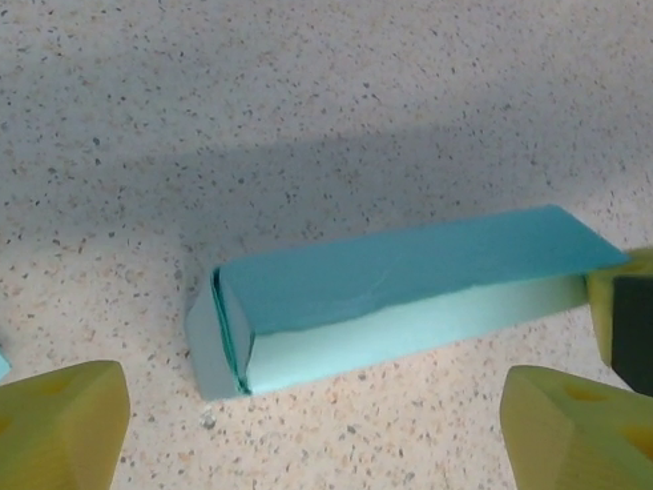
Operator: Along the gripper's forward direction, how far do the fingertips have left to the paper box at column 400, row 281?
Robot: 73 mm
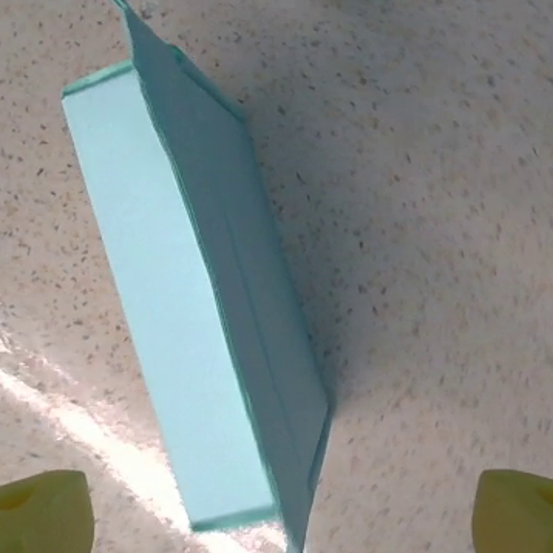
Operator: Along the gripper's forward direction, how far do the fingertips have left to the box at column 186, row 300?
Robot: 98 mm
